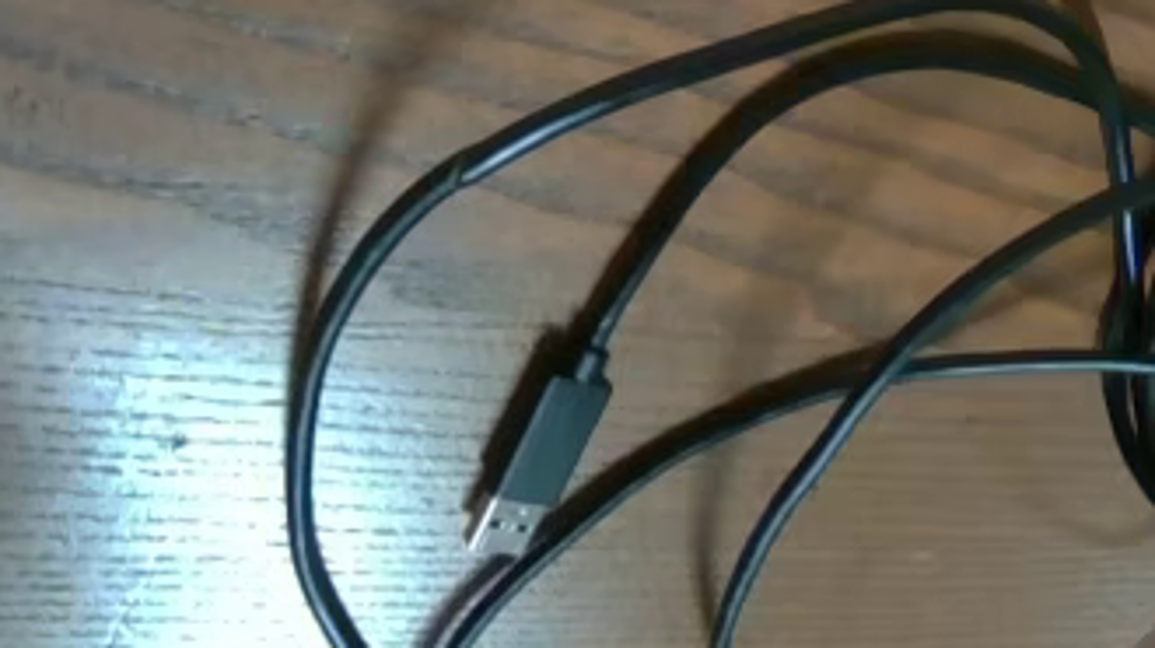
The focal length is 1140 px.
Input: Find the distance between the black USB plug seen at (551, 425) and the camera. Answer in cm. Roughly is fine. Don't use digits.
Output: Twenty-one centimetres
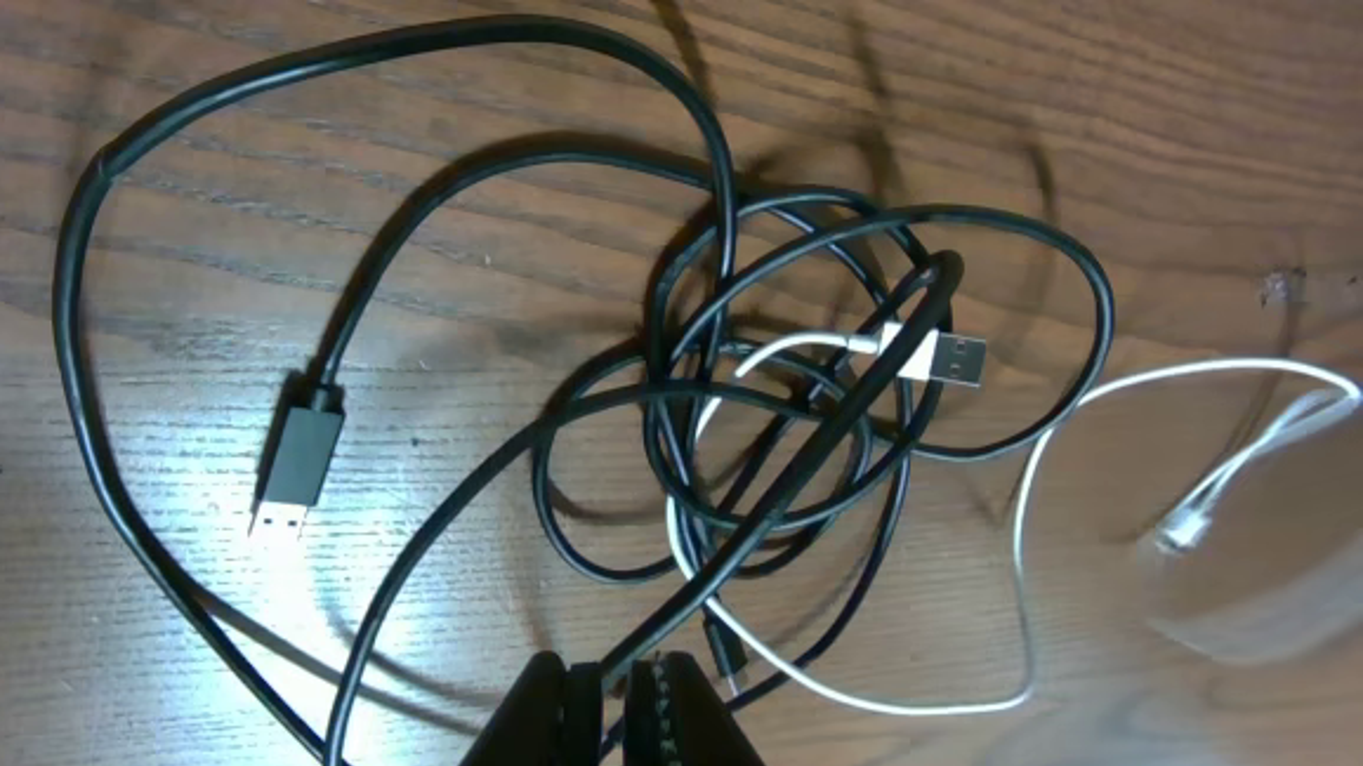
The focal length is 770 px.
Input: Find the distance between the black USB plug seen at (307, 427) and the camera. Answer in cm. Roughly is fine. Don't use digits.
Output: Nineteen centimetres
